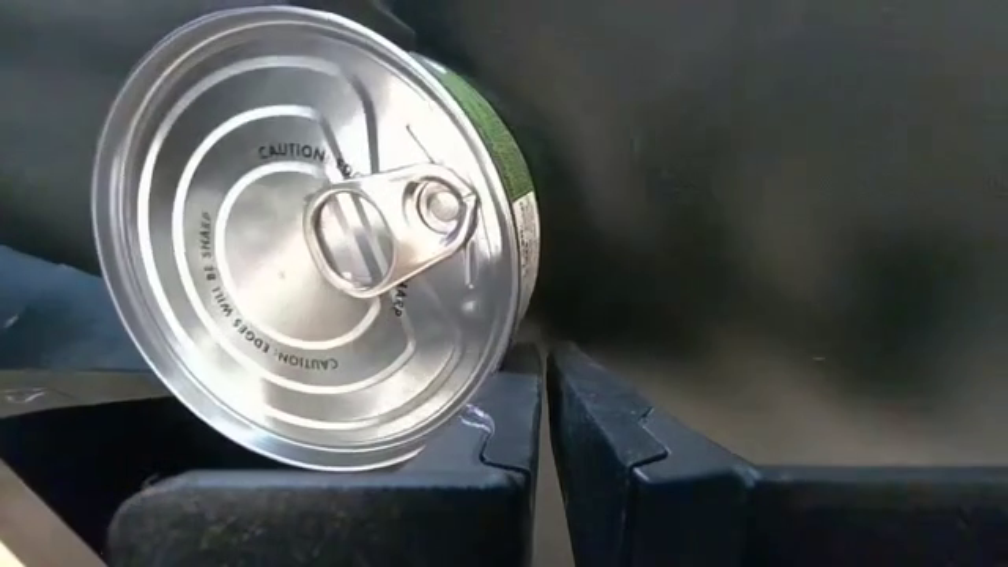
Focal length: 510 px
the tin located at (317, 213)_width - 9.5 centimeters
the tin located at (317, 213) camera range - 10.4 centimeters
